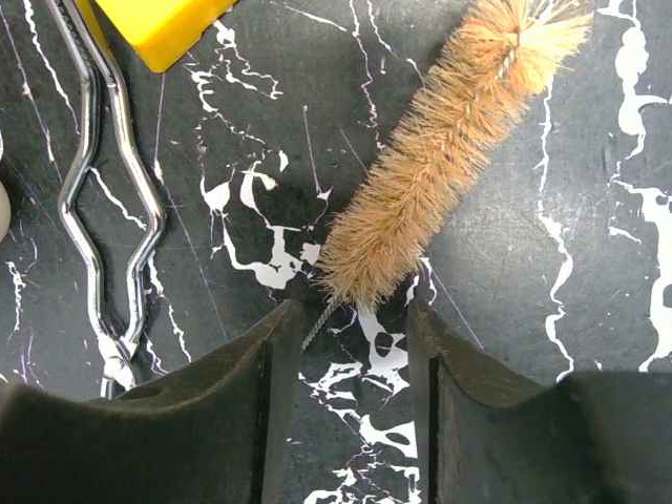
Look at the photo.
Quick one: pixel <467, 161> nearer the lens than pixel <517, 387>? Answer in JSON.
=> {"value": false}
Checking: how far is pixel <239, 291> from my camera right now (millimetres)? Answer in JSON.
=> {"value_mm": 158}
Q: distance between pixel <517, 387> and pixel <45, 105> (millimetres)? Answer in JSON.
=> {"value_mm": 151}
